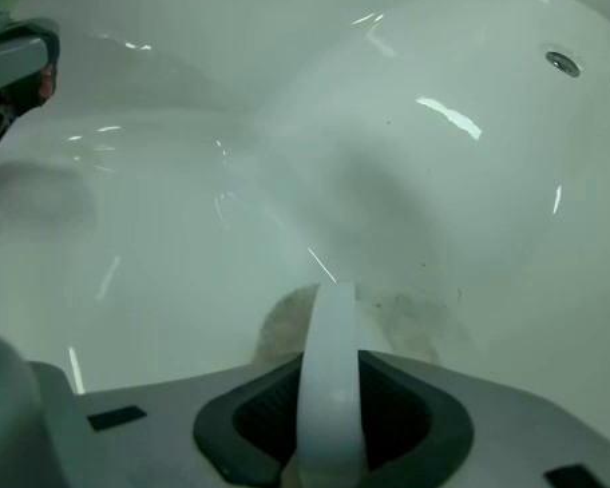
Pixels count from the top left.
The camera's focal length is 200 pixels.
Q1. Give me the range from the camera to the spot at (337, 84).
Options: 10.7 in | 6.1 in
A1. 10.7 in

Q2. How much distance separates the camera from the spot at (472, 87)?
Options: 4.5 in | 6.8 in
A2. 6.8 in

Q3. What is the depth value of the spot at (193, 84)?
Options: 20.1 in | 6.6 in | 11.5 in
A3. 11.5 in

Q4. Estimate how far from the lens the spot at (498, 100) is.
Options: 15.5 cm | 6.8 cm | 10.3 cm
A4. 15.5 cm

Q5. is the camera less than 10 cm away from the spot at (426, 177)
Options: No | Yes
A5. No

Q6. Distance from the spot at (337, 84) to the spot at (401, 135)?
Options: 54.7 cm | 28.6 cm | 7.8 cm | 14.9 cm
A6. 14.9 cm

